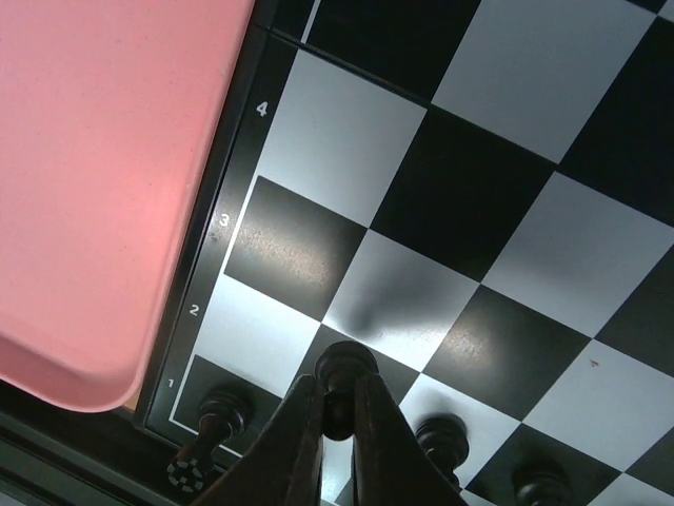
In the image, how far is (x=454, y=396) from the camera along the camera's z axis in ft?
0.385

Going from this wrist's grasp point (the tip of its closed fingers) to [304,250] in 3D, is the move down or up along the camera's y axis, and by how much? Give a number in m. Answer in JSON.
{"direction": "up", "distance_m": 0.034}

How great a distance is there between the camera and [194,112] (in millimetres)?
117

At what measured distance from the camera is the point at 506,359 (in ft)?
0.361

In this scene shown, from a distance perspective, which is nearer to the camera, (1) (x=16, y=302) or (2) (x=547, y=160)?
(2) (x=547, y=160)

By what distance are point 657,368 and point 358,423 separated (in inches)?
3.24

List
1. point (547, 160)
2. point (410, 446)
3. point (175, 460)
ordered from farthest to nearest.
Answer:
point (175, 460) → point (547, 160) → point (410, 446)

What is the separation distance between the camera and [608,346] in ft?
0.338

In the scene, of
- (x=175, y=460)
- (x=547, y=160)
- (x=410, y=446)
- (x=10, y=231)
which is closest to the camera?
(x=410, y=446)

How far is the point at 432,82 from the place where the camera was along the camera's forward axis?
9.1 centimetres

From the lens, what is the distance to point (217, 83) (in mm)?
112

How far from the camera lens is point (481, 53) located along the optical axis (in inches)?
3.43

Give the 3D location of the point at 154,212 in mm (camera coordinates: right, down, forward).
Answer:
(-58, -13, 131)

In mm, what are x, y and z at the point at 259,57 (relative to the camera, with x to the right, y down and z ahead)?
(-19, -46, 97)

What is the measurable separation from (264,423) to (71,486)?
0.448 ft

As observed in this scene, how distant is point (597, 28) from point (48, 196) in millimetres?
161

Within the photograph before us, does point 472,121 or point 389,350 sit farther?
point 389,350

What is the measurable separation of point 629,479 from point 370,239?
0.328ft

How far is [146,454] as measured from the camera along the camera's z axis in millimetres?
193

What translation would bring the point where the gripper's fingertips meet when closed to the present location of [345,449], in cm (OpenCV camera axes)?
(0.2, 3.0, 3.7)

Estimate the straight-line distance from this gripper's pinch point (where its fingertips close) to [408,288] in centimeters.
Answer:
3.3

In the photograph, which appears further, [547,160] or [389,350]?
[389,350]

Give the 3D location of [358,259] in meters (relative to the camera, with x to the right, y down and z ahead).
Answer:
(0.006, 0.002, 0.109)

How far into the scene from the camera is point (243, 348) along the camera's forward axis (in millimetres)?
127

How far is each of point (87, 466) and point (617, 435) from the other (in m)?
0.215

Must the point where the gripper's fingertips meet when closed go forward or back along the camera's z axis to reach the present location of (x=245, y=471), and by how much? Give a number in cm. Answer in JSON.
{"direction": "back", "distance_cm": 4.0}

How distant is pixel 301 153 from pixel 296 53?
2.3 cm
